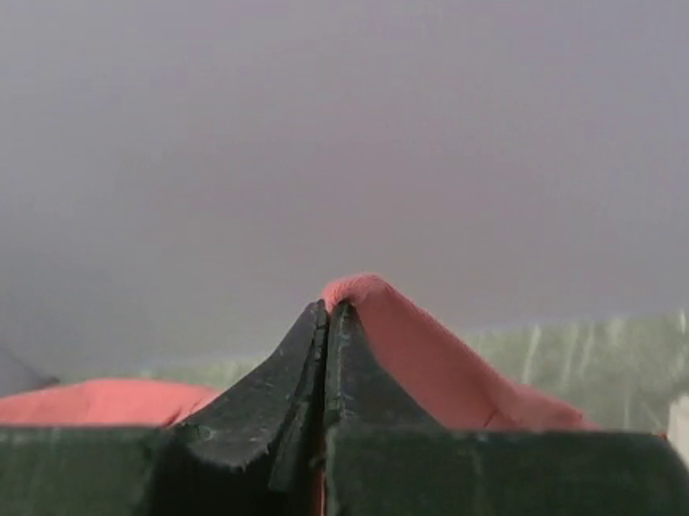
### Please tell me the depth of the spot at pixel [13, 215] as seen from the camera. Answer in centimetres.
75.3 cm.

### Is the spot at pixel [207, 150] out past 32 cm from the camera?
Yep.

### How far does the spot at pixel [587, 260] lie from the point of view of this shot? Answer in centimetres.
67.8 cm.

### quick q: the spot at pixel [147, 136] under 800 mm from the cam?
Yep.

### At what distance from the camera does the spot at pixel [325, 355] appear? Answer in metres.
0.110 m.

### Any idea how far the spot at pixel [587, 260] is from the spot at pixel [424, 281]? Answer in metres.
0.184 m.

